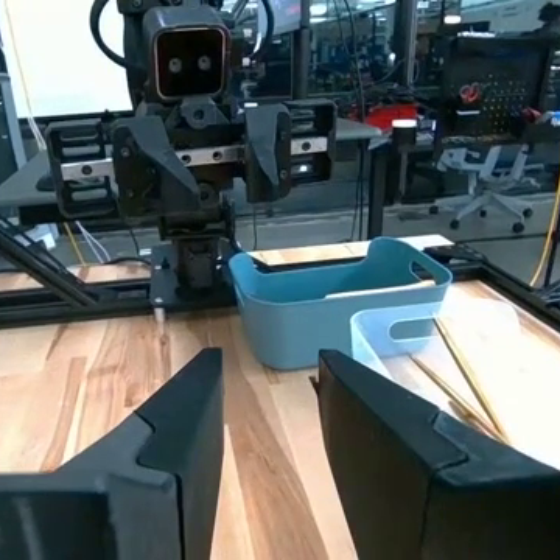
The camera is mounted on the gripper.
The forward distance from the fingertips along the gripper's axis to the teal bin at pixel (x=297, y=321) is 32 centimetres.
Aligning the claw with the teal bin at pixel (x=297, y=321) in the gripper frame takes 5 centimetres to the right and 14 centimetres down.
